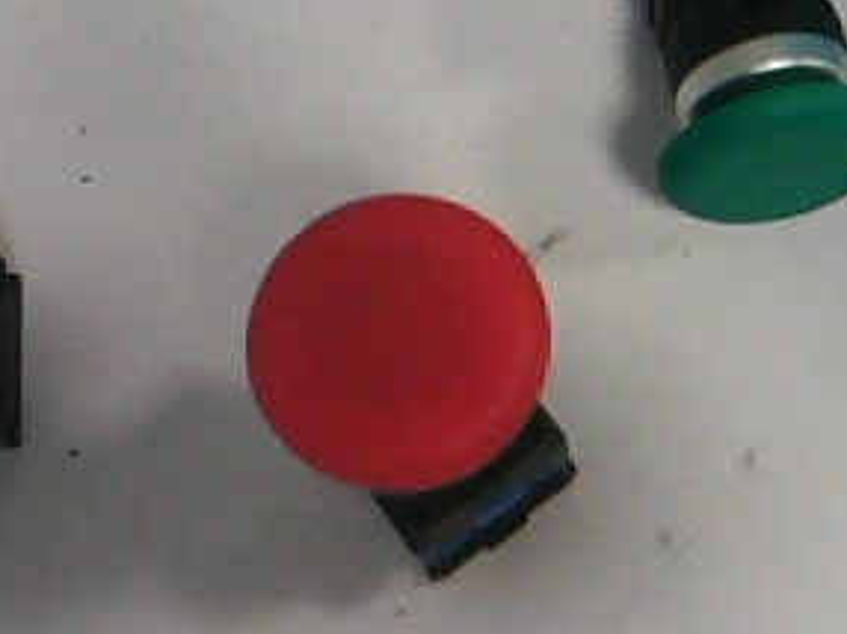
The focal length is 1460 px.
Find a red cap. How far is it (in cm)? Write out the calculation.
Pixel: (401, 318)
Opposite edges: (250, 343), (549, 343)
Apparent span = 549 − 250 = 299 px
Physical span ≈ 3.7 cm
Distance from the camera = focal length × physical span ÷ apparent span = 1460 × 3.7 ÷ 299 = 18.1 cm
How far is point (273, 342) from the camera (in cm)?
18.0
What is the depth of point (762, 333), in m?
0.26
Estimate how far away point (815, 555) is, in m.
0.25
